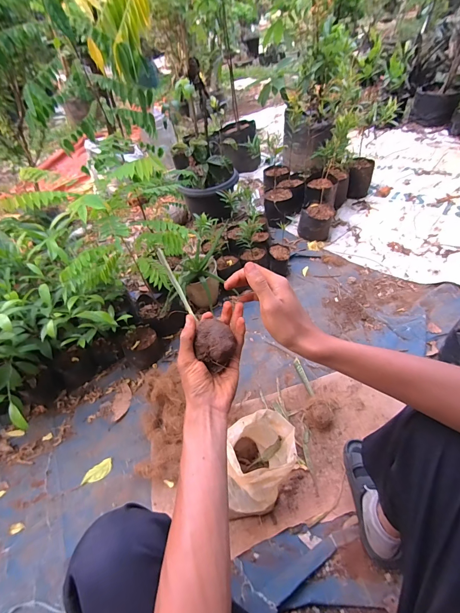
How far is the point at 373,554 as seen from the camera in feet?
2.208

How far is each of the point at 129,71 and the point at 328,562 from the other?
1174 millimetres

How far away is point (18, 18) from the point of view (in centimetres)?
63.5

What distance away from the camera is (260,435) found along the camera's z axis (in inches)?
33.20

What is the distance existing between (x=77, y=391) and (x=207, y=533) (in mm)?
975

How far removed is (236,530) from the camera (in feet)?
2.502

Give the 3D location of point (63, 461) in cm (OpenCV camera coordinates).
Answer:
(-52.3, 48.9, 95.1)

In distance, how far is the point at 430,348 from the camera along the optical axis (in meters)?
1.036

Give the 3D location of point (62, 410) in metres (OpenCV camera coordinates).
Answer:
(-0.597, 0.372, 1.077)

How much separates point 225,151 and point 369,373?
2.182m

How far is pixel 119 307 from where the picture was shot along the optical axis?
4.069 ft

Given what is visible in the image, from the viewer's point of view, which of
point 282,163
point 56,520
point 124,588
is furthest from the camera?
point 282,163

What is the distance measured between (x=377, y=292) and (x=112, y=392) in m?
1.137

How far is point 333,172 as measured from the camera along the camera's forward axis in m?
1.634

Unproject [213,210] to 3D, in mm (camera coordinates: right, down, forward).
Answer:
(-83, -493, 1559)

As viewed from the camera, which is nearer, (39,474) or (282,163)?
(39,474)

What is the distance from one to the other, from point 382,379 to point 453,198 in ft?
6.200

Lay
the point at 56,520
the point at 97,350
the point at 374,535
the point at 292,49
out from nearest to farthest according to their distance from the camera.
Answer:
the point at 374,535 < the point at 56,520 < the point at 97,350 < the point at 292,49

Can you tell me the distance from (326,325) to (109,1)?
1129 mm

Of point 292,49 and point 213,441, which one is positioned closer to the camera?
point 213,441

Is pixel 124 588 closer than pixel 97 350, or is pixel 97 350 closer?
pixel 124 588

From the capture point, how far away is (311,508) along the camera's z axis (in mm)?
764

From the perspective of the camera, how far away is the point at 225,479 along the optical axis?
356 millimetres
